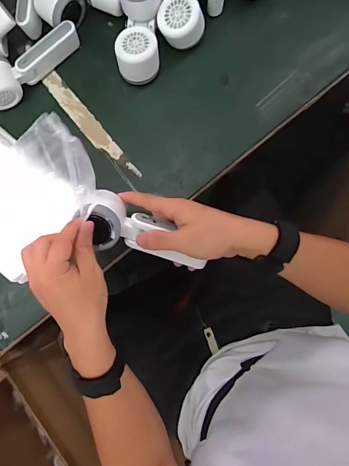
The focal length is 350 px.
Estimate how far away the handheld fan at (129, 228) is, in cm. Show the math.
Edge pixels: (84, 205), (203, 268)
Physical size ~ 16.0 cm
Size in pixels = sqrt((203 - 84)**2 + (268 - 205)**2) = 135 px
Depth = focal length * physical size / size in pixels = 350 * 16.0 / 135 = 41.5 cm
